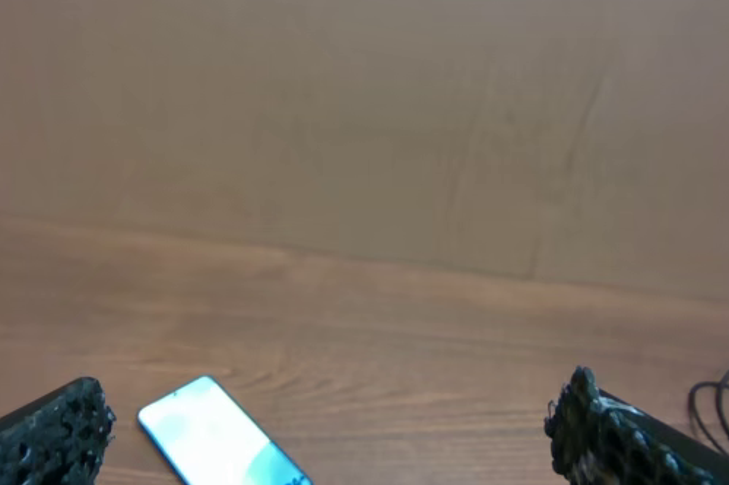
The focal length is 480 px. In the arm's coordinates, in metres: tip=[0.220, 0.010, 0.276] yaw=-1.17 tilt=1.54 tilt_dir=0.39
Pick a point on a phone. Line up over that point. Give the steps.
Phone: pixel (230, 463)
Spot straight below the gripper: below the image
Gap right in the image ≈ -0.048 m
Gap up in the image ≈ 0.181 m
Image right, in the arm's axes = (cos(yaw), sin(yaw)) = (cos(-1.17), sin(-1.17)) = (0.390, -0.921)
Image up, in the arm's axes = (-sin(yaw), cos(yaw)) = (0.921, 0.390)
Move = gap right × image right + gap up × image up = -0.048 × (0.390, -0.921) + 0.181 × (0.921, 0.390) = (0.148, 0.115) m
New position = tip + move = (0.220, 0.010) + (0.148, 0.115) = (0.368, 0.125) m
Length of the move = √(0.148² + 0.115²) = 0.187 m
Lined up before the move (within 0.02 m)? 0.187 ≥ 0.02, so no
